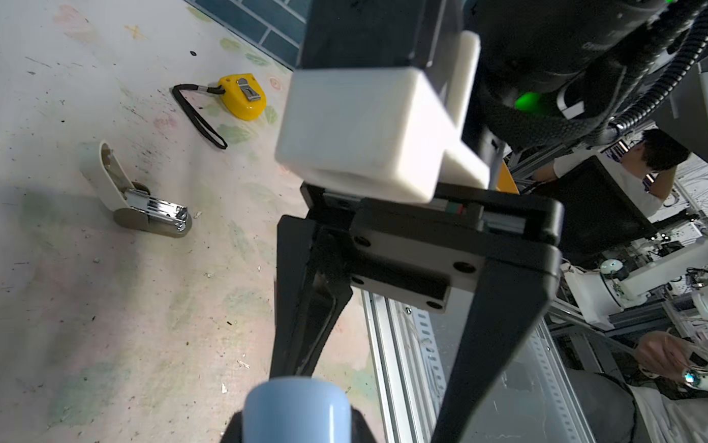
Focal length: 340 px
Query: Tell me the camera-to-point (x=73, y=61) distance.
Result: 289 mm
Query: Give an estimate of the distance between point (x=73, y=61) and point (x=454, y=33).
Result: 373 mm
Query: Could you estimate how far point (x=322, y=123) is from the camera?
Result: 68 mm
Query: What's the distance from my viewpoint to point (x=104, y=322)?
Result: 219 mm
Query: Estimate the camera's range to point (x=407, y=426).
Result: 397 mm
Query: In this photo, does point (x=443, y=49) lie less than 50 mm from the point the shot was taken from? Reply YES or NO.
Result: NO
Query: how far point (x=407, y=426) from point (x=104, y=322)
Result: 330 mm
